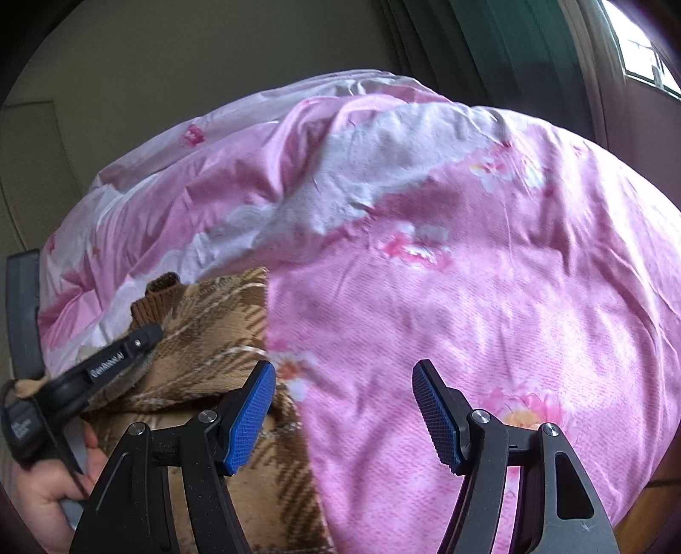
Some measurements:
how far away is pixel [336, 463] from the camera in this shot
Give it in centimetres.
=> about 15.7 centimetres
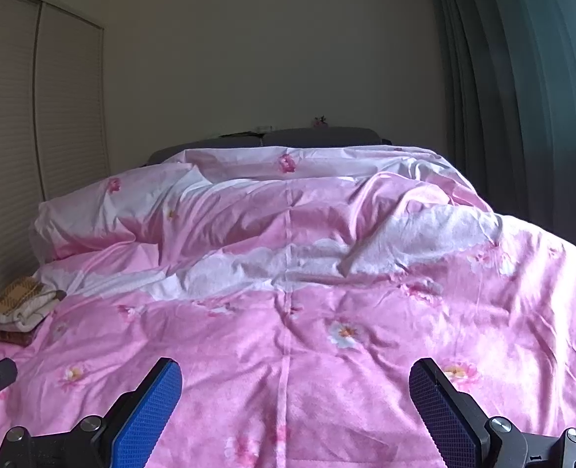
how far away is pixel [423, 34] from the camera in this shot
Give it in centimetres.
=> about 210.5 centimetres
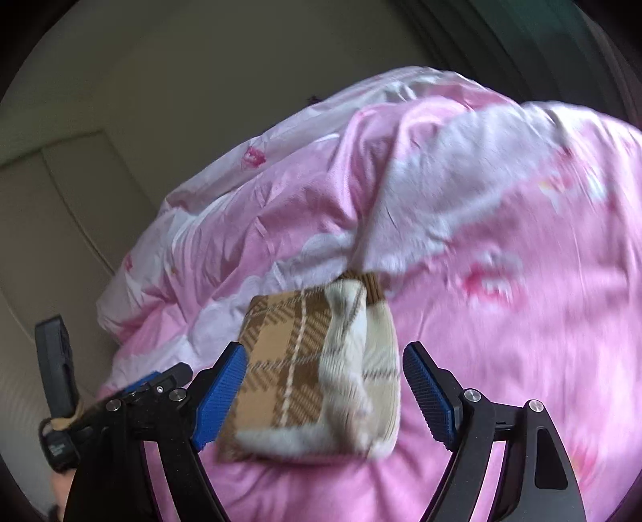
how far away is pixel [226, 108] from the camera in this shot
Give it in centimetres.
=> about 169.6 centimetres
